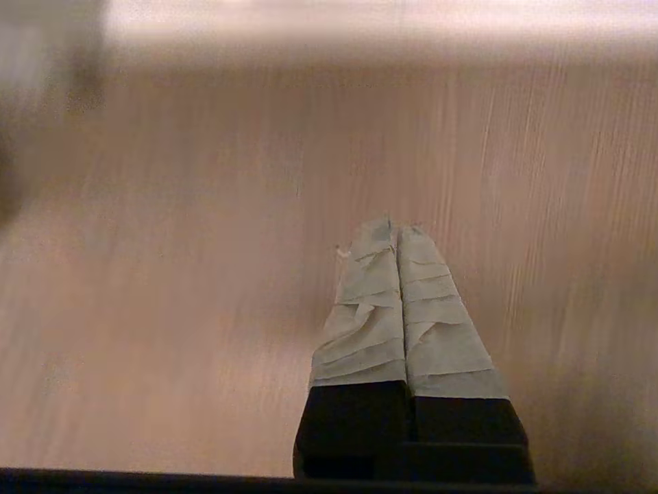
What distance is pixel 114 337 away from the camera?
41.6cm

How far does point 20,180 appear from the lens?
357 millimetres

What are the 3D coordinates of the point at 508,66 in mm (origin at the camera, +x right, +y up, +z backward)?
(150, 150, -366)

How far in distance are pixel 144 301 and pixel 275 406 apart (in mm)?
171

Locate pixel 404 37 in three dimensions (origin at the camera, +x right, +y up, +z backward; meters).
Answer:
(0.059, 0.164, -0.348)

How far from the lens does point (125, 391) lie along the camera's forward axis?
439mm

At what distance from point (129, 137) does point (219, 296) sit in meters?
0.154

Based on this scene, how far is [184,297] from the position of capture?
0.410m

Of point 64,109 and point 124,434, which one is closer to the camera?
point 64,109

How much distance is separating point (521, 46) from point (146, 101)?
303 millimetres

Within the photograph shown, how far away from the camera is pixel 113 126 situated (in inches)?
13.84

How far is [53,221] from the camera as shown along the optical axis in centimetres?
37.2

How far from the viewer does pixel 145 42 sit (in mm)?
331

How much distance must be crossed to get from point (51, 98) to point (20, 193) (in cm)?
8.0

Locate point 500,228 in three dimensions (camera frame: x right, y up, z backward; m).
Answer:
(0.164, 0.018, -0.420)

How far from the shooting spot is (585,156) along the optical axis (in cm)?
40.3

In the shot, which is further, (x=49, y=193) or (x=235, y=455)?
(x=235, y=455)

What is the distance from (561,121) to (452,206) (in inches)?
4.76

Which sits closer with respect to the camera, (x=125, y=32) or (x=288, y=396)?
(x=125, y=32)

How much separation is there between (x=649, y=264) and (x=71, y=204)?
0.560 metres

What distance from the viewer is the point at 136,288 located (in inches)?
15.82
